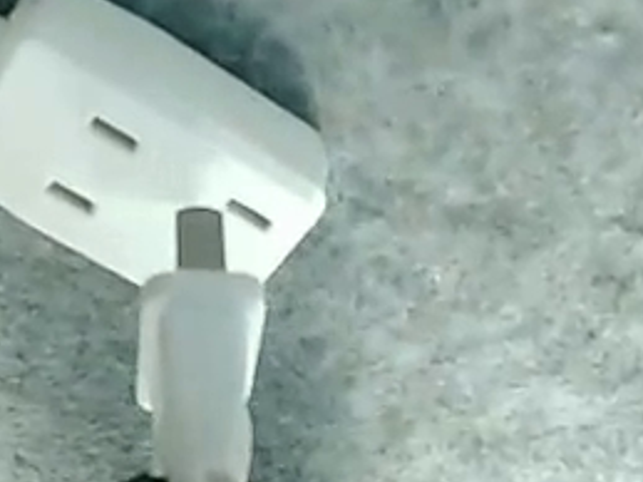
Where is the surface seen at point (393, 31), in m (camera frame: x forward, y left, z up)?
(0.162, -0.010, 0.030)

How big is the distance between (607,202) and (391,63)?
4.3 centimetres

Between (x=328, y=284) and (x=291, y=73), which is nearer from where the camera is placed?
(x=291, y=73)

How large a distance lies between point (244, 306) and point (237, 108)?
33 millimetres

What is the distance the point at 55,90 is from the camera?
5.86 inches

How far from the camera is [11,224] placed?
0.179m

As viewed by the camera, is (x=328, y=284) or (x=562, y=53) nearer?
(x=562, y=53)

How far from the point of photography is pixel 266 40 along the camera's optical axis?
0.162m

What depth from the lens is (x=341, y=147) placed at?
0.172m

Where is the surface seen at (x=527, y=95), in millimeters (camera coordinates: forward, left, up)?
(168, -30, 21)

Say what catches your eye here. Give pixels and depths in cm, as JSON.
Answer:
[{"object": "white socket", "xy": [130, 145], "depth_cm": 15.4}]

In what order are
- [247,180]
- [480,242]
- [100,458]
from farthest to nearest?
[100,458]
[480,242]
[247,180]

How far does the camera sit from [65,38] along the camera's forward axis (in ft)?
0.483

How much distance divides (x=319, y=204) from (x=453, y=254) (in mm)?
32

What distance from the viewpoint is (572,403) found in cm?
20.4

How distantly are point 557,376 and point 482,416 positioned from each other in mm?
16

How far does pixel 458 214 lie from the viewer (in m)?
0.180

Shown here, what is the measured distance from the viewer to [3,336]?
192 mm
